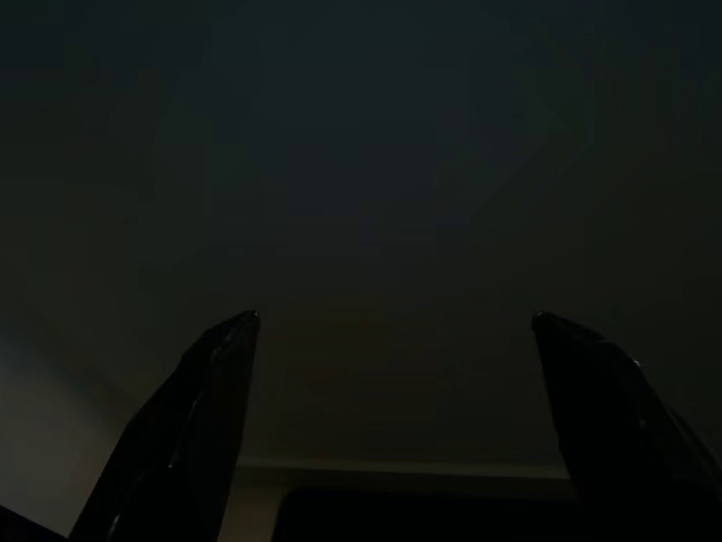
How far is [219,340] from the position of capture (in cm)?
9.5

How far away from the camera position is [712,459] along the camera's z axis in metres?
0.07

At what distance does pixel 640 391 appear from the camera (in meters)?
0.07

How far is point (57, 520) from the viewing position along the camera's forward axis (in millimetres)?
660

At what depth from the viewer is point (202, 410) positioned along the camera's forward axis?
0.08 m

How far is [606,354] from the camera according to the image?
84 millimetres

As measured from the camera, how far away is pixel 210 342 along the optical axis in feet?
0.31

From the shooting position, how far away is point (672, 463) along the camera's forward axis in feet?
0.22

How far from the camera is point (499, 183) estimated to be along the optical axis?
36.0cm
